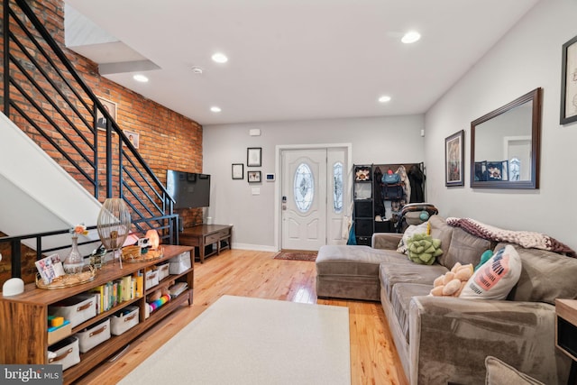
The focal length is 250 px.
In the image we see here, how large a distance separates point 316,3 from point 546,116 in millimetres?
1760

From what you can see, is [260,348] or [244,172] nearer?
[260,348]

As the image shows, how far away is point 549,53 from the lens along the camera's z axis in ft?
5.52

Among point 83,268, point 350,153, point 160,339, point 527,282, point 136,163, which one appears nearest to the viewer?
point 527,282

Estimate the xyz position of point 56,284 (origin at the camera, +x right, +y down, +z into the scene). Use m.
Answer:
(-1.40, 0.55, 1.51)

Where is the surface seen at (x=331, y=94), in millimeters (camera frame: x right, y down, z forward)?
(596, -1368, 3498)

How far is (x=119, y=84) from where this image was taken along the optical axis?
3268mm

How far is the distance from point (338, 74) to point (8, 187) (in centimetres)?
296

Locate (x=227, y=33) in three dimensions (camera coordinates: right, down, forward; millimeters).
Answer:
(-518, -1350, 2139)

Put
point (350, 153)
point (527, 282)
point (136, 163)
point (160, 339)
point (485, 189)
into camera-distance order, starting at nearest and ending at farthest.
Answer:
1. point (527, 282)
2. point (160, 339)
3. point (485, 189)
4. point (136, 163)
5. point (350, 153)

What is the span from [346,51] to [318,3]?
72cm

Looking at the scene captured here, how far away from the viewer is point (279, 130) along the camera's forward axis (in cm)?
491

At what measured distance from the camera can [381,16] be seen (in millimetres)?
1922

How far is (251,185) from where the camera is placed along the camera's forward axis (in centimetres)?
505

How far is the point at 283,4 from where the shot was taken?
1.80m

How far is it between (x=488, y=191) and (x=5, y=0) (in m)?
3.92

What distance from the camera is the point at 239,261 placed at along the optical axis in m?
4.23

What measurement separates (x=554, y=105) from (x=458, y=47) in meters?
1.05

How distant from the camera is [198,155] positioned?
16.8 feet

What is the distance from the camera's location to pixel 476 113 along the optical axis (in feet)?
8.59

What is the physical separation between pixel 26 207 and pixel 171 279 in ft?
3.97

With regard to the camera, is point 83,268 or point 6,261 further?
point 6,261
